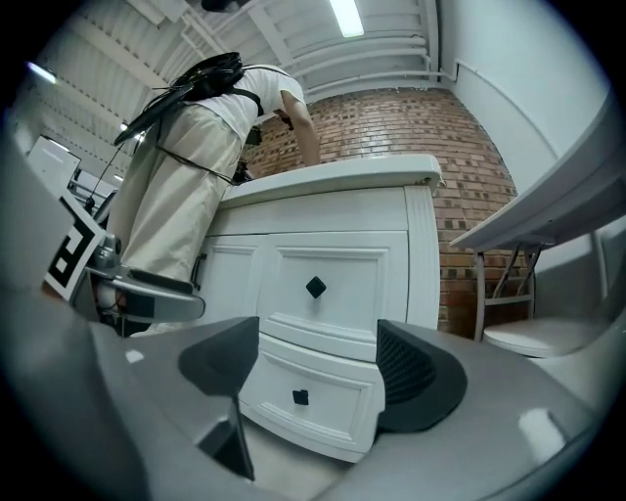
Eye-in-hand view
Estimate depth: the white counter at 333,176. Approximately 26.5 cm
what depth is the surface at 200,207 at Approximately 32.8 cm
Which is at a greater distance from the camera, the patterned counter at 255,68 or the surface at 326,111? This photo doesn't show any patterned counter.
